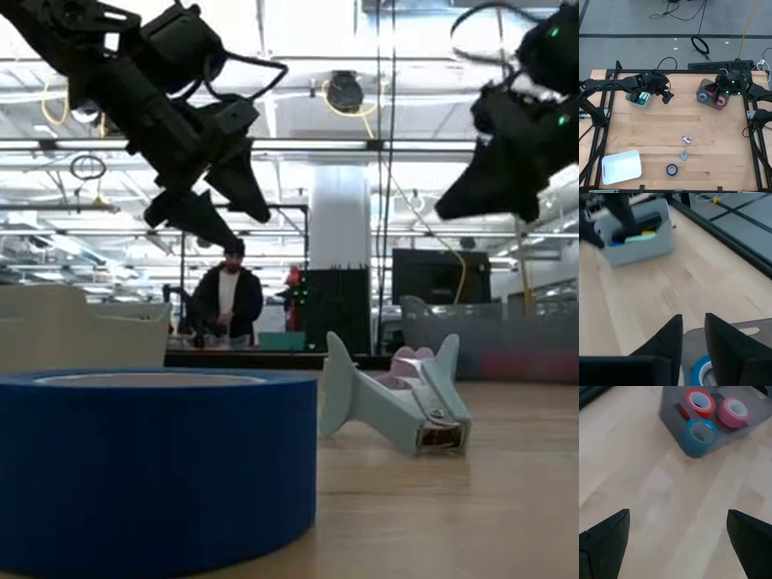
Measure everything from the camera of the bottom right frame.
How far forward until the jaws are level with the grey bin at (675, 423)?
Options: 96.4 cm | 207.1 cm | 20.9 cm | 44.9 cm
20.9 cm
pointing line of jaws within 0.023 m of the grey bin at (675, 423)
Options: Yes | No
No
